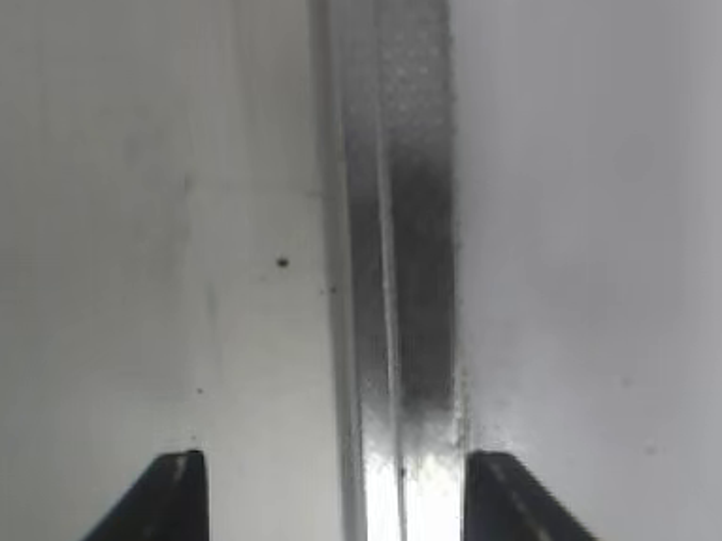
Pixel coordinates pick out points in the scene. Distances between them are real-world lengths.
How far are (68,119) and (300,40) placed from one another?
36mm

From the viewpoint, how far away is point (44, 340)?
14.1 cm

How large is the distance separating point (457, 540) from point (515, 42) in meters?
0.08

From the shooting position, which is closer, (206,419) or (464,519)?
(464,519)

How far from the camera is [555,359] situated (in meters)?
0.14

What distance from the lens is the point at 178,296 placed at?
14.1 centimetres

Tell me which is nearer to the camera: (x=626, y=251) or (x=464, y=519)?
(x=464, y=519)

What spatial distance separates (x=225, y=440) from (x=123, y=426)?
0.053ft

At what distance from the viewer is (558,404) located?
147 mm

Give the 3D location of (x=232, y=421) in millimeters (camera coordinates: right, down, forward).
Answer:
(-20, 24, 146)

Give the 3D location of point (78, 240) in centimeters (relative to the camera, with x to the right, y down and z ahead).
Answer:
(-4.3, -0.5, 13.8)

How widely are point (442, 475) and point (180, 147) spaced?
65 millimetres

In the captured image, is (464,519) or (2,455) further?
(2,455)

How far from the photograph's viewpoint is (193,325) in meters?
0.14

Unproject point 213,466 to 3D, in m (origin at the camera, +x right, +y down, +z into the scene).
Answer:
(-0.024, 0.031, 0.147)

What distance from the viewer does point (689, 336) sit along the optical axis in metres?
0.15

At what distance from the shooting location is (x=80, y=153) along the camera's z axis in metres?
0.14

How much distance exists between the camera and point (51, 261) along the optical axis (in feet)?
0.45

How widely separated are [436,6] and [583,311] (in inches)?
2.00

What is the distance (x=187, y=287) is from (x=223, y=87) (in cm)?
3.1

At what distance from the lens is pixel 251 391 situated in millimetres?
145
